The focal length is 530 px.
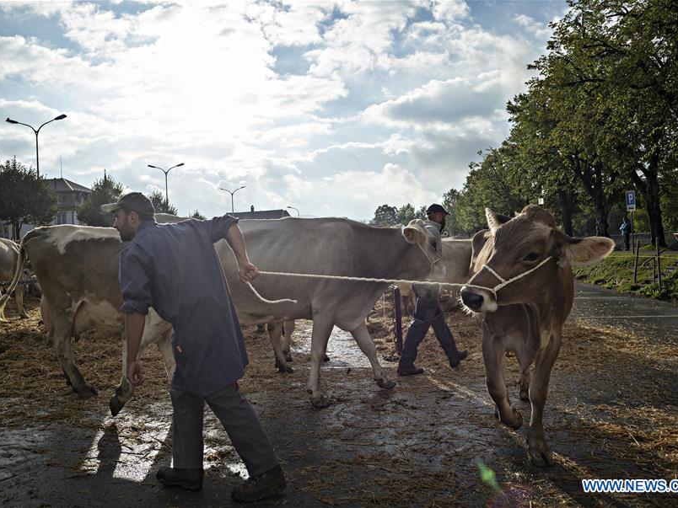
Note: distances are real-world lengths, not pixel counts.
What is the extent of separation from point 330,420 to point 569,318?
819 cm

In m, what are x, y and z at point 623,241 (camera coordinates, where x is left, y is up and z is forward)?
(-17.91, 0.79, 33.77)

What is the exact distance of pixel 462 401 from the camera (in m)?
6.13

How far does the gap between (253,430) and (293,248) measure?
10.4 feet

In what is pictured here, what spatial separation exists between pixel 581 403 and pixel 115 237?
19.8ft

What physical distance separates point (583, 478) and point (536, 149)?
3422 cm

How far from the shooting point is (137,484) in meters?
4.15

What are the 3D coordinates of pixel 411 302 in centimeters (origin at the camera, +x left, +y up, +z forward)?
(-177, -118, 1316)

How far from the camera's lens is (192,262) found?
157 inches

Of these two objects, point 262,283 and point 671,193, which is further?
point 671,193

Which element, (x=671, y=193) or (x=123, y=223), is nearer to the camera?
(x=123, y=223)

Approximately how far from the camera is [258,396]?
6.58 m

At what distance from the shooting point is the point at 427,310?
752 cm

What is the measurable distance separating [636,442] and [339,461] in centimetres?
261

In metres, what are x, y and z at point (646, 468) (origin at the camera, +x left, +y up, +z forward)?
(-2.40, -1.68, 4.19)

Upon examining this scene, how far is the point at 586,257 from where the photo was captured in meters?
4.59

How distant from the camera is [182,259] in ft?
13.0

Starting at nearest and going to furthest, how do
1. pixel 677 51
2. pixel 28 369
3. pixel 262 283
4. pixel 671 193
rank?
pixel 262 283
pixel 28 369
pixel 677 51
pixel 671 193

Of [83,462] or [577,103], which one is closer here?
[83,462]

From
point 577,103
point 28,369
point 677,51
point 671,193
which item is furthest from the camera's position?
point 671,193

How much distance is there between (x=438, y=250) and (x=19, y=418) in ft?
17.5

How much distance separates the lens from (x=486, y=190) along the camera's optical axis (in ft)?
211

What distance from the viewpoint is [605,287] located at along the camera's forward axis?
19311mm
